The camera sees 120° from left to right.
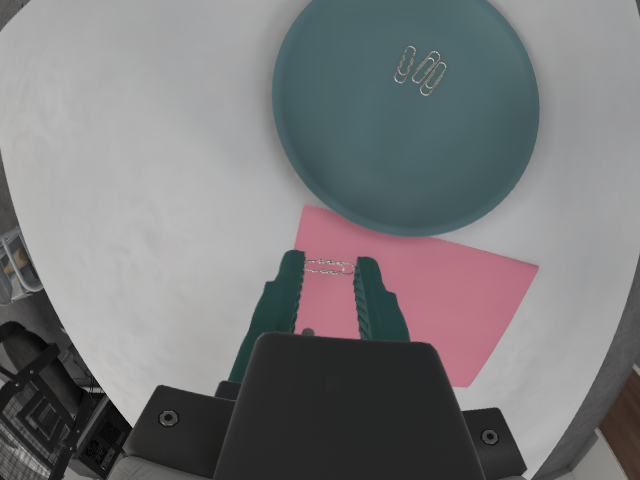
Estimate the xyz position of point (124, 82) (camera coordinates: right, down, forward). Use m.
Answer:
(-0.152, -0.122, 0.182)

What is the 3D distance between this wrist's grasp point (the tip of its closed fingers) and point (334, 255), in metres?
0.058

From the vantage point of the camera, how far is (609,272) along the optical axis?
0.222 meters

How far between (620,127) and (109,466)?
226.1 centimetres

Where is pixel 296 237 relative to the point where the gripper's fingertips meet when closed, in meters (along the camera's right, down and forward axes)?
(-0.022, -0.017, 0.054)

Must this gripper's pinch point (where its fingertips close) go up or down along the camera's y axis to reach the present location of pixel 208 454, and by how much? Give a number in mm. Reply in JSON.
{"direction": "down", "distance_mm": 24}

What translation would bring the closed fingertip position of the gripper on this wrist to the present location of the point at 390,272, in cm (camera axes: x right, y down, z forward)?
(4.8, 1.0, 6.1)

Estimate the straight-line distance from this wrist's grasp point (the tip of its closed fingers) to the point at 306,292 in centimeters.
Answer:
7.7

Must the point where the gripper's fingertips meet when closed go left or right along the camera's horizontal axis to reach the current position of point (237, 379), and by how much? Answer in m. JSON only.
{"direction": "left", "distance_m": 0.028}

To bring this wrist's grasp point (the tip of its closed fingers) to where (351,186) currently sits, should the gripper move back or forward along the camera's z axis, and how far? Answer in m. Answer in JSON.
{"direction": "forward", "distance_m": 0.029}

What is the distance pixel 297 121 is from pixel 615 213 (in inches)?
12.03

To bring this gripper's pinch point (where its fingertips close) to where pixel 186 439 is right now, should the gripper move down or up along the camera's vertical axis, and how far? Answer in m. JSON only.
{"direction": "down", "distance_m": 0.023}

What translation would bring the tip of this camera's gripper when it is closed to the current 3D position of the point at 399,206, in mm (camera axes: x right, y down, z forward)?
(48, -37, 32)

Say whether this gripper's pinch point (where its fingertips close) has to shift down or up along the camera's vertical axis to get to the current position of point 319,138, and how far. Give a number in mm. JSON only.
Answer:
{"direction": "up", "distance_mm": 80}

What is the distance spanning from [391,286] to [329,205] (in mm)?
87

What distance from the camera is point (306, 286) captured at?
0.237 meters

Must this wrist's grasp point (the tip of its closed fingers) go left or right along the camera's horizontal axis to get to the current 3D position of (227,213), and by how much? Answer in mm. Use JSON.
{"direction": "left", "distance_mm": 74}

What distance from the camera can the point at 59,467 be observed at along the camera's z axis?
60.0cm

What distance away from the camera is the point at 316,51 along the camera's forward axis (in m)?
0.166

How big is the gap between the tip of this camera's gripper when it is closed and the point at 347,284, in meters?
0.071
